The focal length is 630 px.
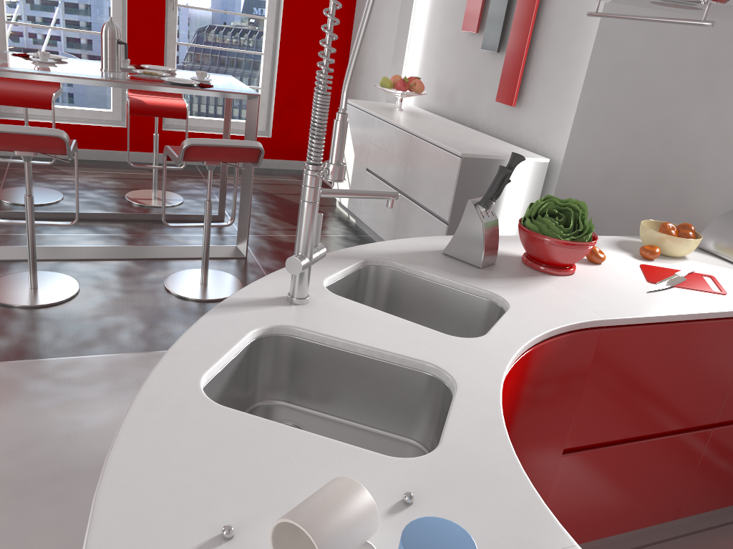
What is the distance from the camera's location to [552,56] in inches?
149

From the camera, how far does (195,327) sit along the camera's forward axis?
1.23 m

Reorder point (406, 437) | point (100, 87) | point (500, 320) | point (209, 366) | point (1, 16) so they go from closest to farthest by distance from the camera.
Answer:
point (209, 366) → point (406, 437) → point (500, 320) → point (1, 16) → point (100, 87)

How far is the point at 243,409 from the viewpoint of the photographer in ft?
4.24

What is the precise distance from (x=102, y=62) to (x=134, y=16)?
2007 millimetres

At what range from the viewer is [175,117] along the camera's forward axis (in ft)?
14.5

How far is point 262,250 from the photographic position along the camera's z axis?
412 centimetres

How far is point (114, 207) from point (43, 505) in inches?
115

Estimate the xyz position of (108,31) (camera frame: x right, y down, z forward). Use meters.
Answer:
(-1.41, -1.32, 3.46)

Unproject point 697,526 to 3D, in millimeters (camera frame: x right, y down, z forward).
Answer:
(1171, 892, 2244)

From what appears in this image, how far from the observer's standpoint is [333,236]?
15.1ft

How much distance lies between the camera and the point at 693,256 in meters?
2.22

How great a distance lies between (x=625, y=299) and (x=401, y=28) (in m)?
4.03

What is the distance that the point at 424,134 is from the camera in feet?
12.7

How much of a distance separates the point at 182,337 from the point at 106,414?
4.47 ft

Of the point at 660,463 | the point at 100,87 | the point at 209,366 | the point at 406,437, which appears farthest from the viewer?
the point at 100,87

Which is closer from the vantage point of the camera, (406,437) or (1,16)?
(406,437)

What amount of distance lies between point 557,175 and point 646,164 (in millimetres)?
865

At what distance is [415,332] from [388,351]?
0.38 feet

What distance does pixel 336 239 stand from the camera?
179 inches

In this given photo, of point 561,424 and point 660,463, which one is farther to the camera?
point 660,463

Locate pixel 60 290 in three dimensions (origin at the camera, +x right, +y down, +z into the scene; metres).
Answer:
(-1.53, 0.08, 3.16)

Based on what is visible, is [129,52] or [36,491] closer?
[36,491]
